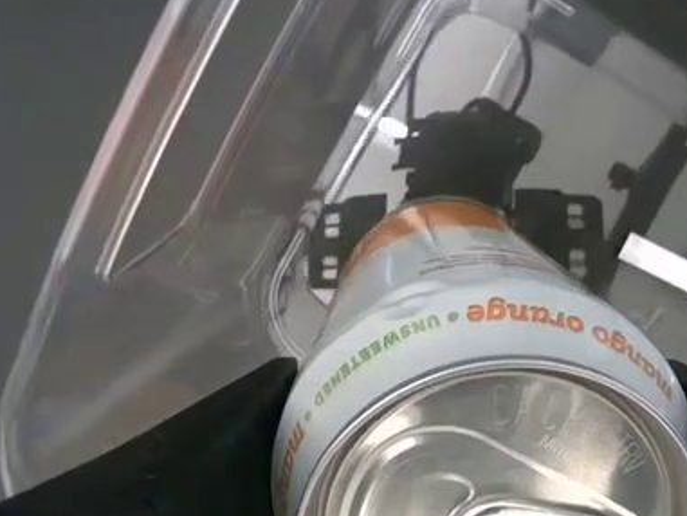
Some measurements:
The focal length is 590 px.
**Need depth of the orange can at (489, 428) from the camera.**
~7.2 cm

**From the orange can at (489, 428), how far is the spot at (669, 177)?**
~13.4 cm

**Estimate how far from the lens the spot at (233, 271) is.**
~19.5 cm

**Camera-to-spot at (669, 177) range?**
~16.8 cm

**Is the camera closer to the spot at (415, 455) than to the spot at (222, 114)? True or false?**
true

**Is the spot at (260, 448) nearer to the camera than the spot at (599, 49), or the other way round?**
the spot at (260, 448)

**From this vantage point, how far off is the spot at (11, 62)?**
~19.3 cm

**distance the spot at (222, 114) and the spot at (11, 62)**
~6.4 cm

